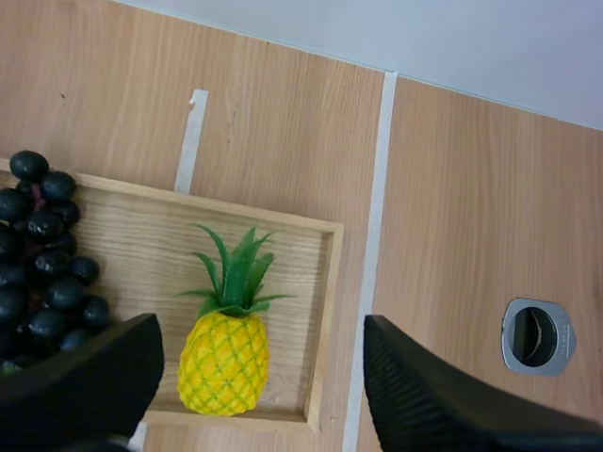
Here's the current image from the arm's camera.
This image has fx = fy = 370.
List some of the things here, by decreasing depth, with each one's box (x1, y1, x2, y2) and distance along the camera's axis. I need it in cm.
wooden tray: [73, 174, 343, 432]; 27.4 cm
yellow toy pineapple: [177, 225, 285, 416]; 22.1 cm
black grape bunch: [0, 151, 109, 377]; 21.9 cm

